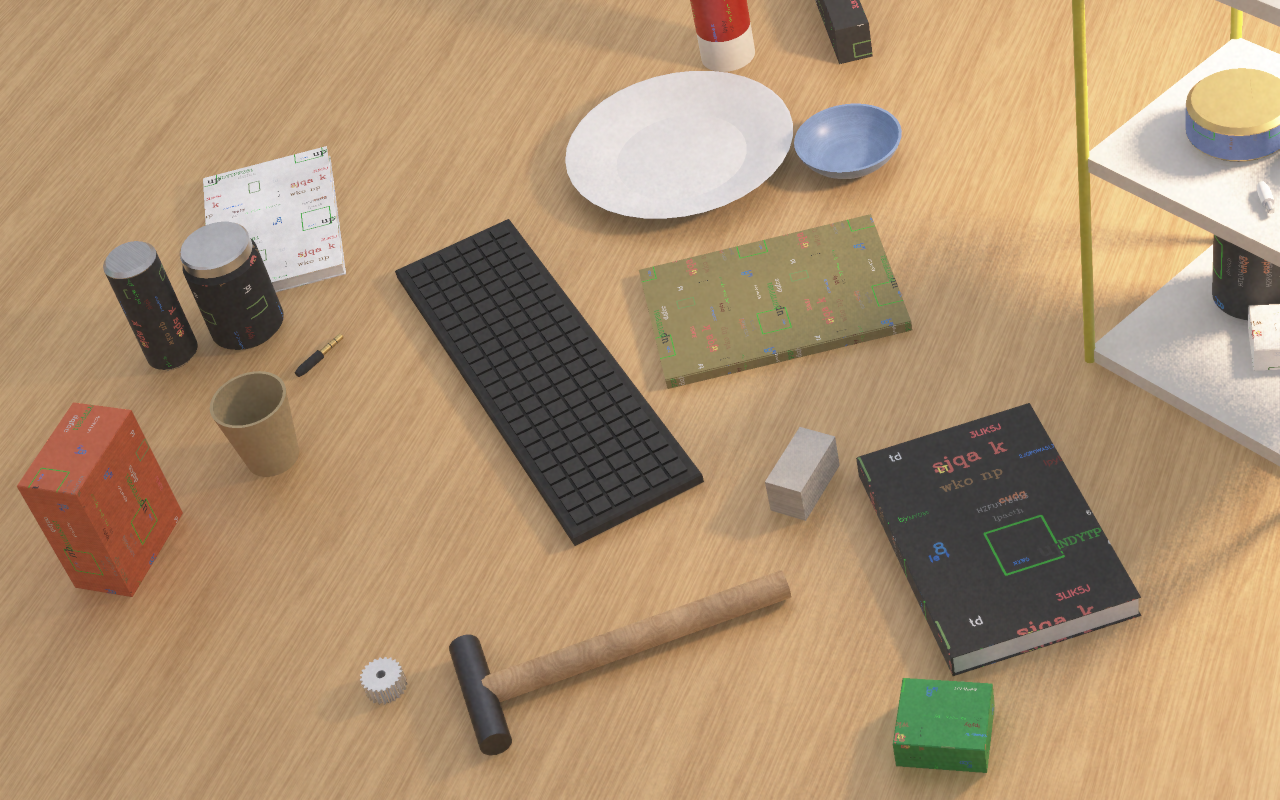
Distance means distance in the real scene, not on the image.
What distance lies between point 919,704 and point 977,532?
0.18 meters

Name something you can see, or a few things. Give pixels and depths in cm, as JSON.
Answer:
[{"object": "box", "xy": [101, 499], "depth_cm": 183.4}, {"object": "book", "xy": [996, 539], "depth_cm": 173.7}]

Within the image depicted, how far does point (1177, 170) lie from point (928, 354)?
1.070 ft

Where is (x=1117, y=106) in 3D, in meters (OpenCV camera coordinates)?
(0.486, -0.299, 2.133)

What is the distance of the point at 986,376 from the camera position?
6.241ft

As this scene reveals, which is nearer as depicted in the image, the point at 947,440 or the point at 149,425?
the point at 947,440

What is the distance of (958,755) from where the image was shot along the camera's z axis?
1.60m

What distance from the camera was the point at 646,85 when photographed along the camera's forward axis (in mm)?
2262

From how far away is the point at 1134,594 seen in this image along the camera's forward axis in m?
1.67

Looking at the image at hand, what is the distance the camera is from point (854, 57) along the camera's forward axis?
2.26 m

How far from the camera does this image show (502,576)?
6.026ft

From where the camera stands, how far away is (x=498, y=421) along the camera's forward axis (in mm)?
1952

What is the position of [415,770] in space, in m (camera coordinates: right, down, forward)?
(-0.183, 0.302, 1.707)

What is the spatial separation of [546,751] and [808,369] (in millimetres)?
464

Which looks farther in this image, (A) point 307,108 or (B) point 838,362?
(A) point 307,108

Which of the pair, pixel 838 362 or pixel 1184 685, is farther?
pixel 838 362

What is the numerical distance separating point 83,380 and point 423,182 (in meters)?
0.41

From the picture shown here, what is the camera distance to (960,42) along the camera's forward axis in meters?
2.25
